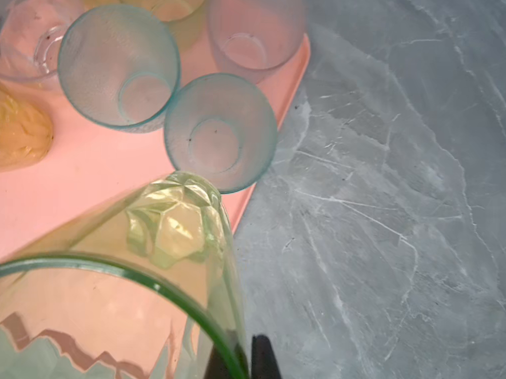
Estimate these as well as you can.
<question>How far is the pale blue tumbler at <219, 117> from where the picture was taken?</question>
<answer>About 0.236 metres.</answer>
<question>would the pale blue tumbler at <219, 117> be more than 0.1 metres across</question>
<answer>No.</answer>
